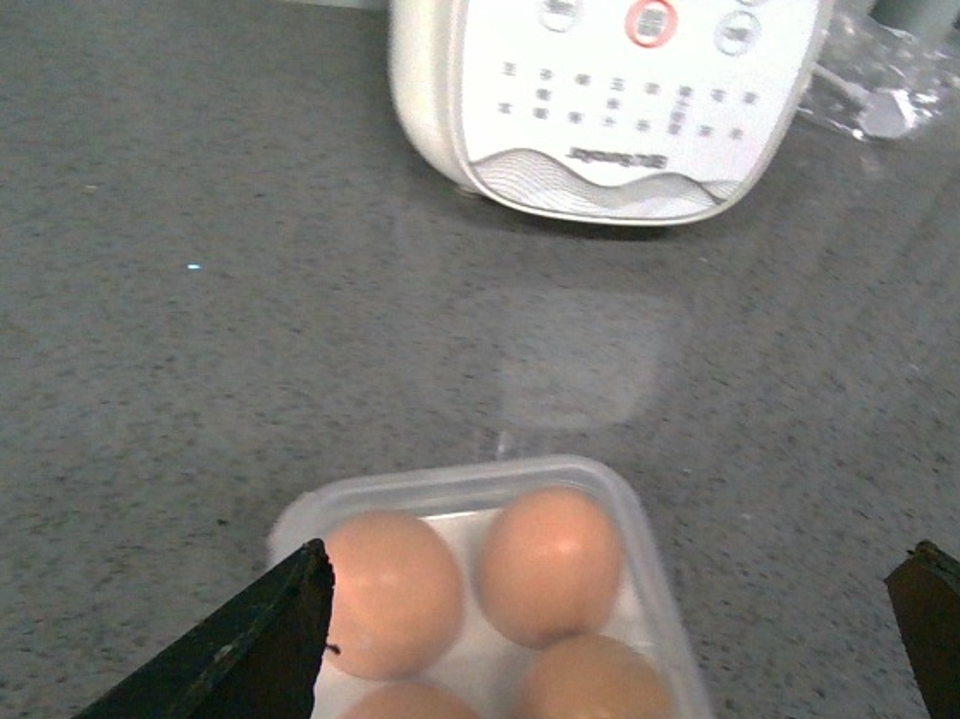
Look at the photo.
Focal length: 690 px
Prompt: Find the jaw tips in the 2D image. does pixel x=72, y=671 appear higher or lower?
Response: lower

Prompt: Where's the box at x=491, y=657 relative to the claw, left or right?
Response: left

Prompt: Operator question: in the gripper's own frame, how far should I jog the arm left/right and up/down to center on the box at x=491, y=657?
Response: 2.4 cm to the left, then 7.6 cm down

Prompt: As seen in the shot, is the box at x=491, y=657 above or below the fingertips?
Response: below

